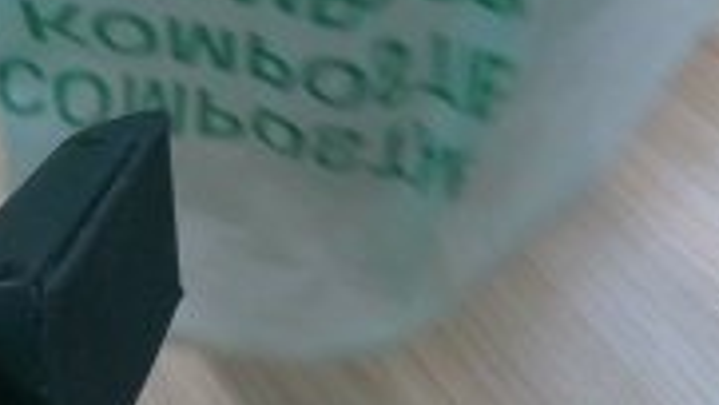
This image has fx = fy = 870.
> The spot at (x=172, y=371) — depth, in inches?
It's about 6.4 in away.
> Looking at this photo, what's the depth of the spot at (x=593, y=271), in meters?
The camera is 0.171 m from the spot at (x=593, y=271).
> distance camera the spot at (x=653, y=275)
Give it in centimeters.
17.0 cm.
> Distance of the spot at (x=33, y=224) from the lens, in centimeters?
Estimated at 7.5 cm.
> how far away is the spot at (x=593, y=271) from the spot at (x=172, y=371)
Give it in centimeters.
It's about 8.2 cm.
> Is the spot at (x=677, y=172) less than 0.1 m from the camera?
no
